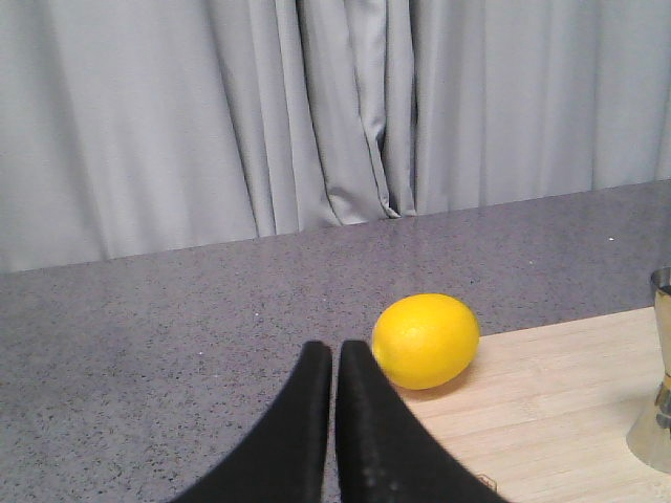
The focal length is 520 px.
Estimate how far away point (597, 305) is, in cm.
51.1
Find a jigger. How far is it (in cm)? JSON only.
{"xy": [648, 437], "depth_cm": 32.9}
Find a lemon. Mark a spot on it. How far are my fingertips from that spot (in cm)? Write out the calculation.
Where the fingertips would meet: pixel (334, 377), depth ≈ 11.6 cm
Lemon: pixel (427, 334), depth ≈ 35.6 cm
Forward = object depth − fingertip depth = 35.6 − 11.6 = 24.0 cm
Right of the fingertips ≈ 6.3 cm
Down from the fingertips ≈ 3.9 cm
Total distance = √(forward² + right² + down²) = √(24.0² + 6.3² + 3.9²) = 25.1 cm
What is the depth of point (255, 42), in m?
0.612
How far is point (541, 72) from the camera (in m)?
0.736
